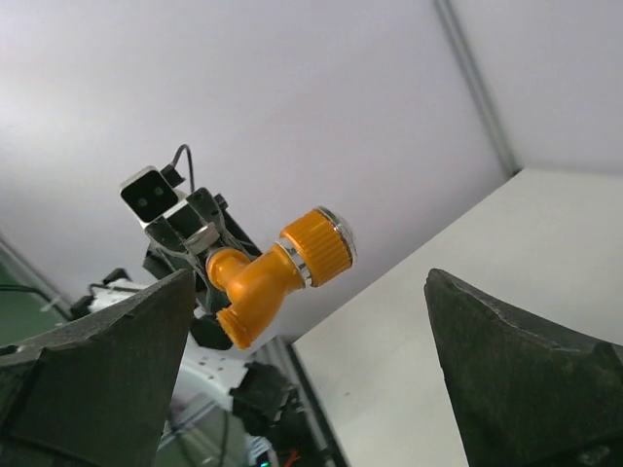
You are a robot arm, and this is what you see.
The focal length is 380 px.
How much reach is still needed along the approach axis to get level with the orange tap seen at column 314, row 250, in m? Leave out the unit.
0.030
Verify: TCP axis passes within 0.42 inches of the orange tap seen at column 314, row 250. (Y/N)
N
